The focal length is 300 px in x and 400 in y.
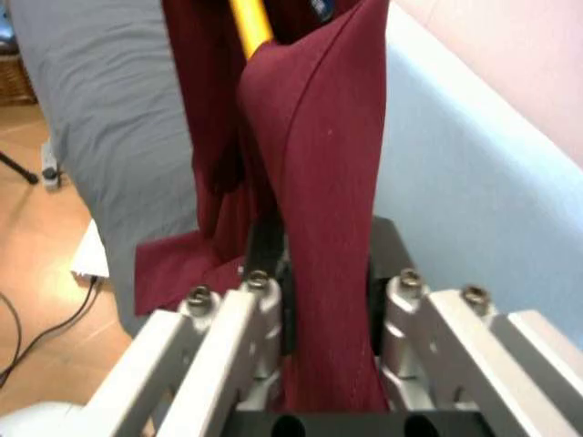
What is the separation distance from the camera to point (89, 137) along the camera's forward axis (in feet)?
2.423

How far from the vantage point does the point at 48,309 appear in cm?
93.5

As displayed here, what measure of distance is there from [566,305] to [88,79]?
3.830ft

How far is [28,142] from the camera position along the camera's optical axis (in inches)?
46.04

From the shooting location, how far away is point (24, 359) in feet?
2.874

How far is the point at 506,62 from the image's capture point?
0.596 m

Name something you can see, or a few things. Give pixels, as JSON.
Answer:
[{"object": "yellow hanger", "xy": [248, 22]}]

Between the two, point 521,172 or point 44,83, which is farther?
point 44,83

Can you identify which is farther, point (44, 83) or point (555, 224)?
point (44, 83)

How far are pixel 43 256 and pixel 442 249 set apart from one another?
48.37 inches

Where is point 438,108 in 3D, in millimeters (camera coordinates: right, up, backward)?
(318, 175, -622)

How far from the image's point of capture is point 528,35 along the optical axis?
0.558 meters

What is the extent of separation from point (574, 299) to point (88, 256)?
1245 mm

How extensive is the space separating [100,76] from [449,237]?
963 millimetres

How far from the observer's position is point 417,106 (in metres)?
0.651

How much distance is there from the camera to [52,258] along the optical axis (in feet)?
3.270

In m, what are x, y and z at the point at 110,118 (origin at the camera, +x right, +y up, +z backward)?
(-0.459, 0.196, -0.763)

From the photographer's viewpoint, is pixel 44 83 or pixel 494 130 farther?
pixel 44 83
